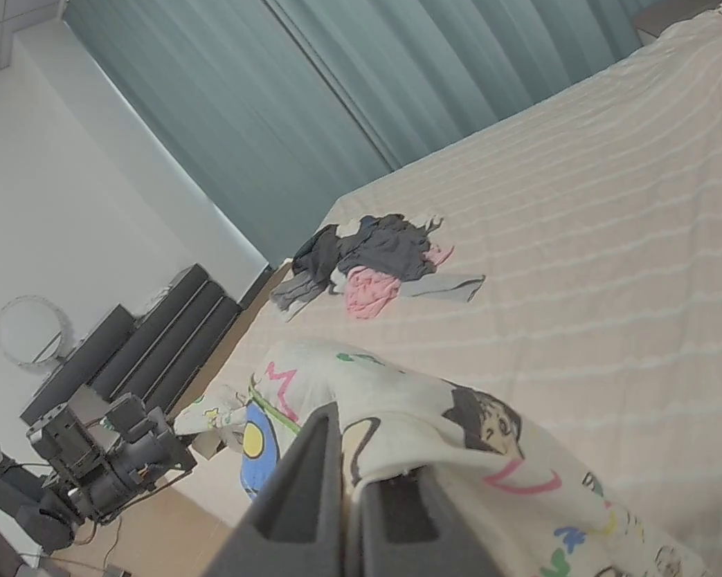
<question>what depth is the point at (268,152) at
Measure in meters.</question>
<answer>Approx. 2.19 m.</answer>
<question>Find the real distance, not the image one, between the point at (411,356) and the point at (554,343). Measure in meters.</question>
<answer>Approx. 0.29 m.</answer>
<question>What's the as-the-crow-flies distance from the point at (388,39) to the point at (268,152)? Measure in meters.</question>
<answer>Approx. 1.11 m.</answer>
